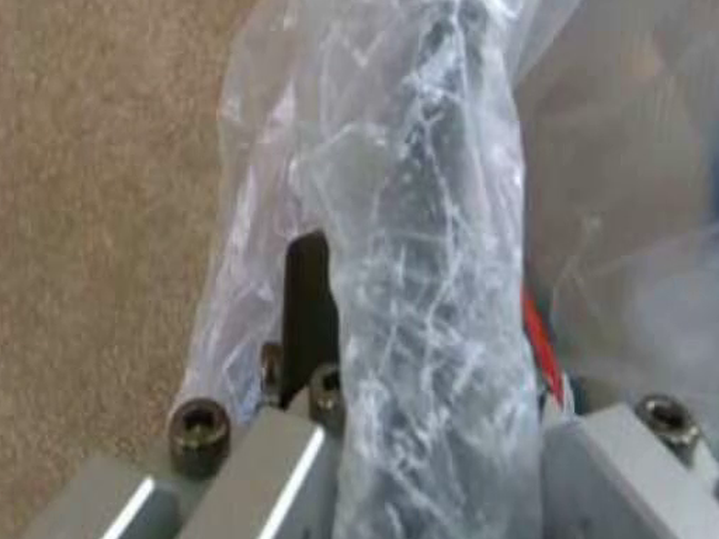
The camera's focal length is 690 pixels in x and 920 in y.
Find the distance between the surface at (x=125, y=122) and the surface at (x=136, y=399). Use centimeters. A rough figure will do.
Roughly 16 cm in a straight line.
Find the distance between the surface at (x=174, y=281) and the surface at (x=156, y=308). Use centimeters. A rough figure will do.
Roughly 2 cm in a straight line.
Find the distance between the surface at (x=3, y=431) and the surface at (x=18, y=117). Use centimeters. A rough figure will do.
Roughly 17 cm in a straight line.
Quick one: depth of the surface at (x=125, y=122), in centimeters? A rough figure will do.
About 50 cm from the camera.
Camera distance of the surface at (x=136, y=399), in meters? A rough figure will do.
Looks like 0.44 m.
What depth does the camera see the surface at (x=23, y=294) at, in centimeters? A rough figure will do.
About 44 cm from the camera.
